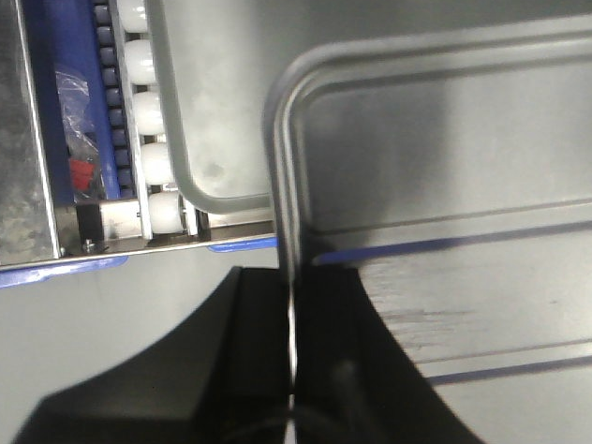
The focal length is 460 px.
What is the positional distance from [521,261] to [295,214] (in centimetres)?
6.9

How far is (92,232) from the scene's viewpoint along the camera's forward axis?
0.321 meters

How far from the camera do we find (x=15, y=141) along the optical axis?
273mm

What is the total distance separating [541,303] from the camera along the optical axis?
137 millimetres

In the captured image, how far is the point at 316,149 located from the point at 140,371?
0.215 feet

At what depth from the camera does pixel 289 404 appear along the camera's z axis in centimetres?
8.5

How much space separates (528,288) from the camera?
0.136 metres

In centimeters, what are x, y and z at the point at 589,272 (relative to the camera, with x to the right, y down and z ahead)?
(8.4, 1.4, 13.6)

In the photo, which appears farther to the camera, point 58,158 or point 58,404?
point 58,158

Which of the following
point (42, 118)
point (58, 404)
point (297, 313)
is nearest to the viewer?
point (58, 404)

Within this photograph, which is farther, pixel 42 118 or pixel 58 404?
pixel 42 118

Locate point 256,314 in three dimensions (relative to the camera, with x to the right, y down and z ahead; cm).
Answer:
(-0.8, 1.9, 9.7)

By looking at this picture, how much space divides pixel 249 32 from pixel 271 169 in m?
0.218

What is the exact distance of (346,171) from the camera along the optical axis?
0.115m

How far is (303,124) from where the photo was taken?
4.33 inches

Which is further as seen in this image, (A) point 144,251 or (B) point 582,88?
(A) point 144,251

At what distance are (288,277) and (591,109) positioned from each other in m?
0.091

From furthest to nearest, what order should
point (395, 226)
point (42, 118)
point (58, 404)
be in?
1. point (42, 118)
2. point (395, 226)
3. point (58, 404)

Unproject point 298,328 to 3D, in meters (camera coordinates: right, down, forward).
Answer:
(0.000, 0.022, 0.098)

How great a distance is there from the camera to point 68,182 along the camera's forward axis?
1.007 feet

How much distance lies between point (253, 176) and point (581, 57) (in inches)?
8.81

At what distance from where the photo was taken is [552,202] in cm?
12.9
